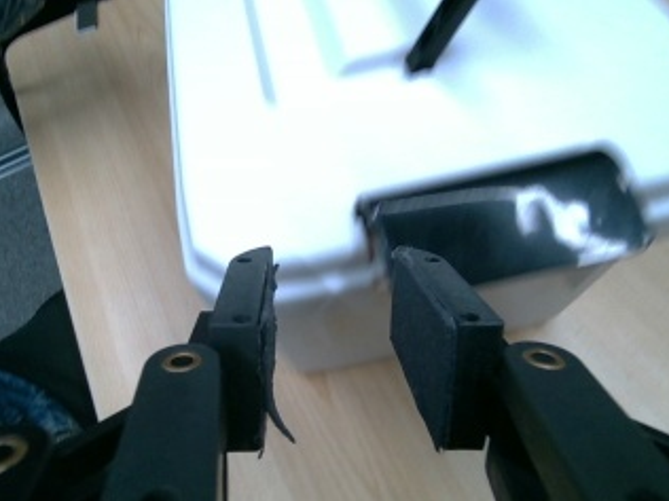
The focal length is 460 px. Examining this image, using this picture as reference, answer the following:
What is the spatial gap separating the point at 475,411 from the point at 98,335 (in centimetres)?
26.6

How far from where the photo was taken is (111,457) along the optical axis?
0.206 feet

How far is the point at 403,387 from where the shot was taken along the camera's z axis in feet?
0.821

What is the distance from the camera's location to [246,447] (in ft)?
0.256

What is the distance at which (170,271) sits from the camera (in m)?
0.297

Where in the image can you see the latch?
[526,225]

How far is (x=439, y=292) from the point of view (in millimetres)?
84

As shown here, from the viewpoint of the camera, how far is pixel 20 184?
1.220m

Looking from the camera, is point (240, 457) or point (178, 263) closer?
point (240, 457)

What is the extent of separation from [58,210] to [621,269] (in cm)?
37.9

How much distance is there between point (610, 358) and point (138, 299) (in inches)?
10.80

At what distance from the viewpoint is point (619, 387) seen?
0.798ft

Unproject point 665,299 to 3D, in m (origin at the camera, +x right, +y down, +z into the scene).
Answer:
(0.179, 0.027, 0.264)

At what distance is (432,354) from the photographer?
8.2cm

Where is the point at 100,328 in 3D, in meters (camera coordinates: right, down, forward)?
(-0.149, 0.050, 0.280)

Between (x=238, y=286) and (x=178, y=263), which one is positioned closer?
(x=238, y=286)

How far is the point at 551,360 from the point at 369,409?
187mm

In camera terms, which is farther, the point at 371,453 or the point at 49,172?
the point at 49,172
